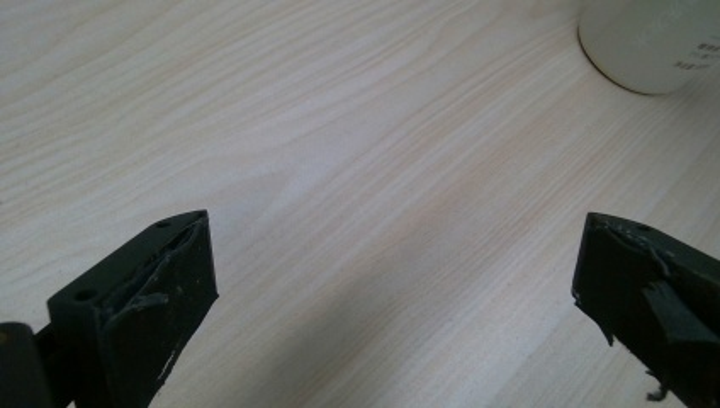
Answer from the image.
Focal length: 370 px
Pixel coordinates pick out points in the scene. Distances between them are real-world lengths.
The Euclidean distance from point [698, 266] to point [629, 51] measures 0.213 m.
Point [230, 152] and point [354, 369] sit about 0.114 m from each other.
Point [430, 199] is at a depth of 0.185 m.
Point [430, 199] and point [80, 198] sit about 0.159 m from each other.
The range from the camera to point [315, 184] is 0.178 m.
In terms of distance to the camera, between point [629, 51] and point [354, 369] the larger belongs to point [629, 51].
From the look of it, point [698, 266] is 0.063 m from the camera.
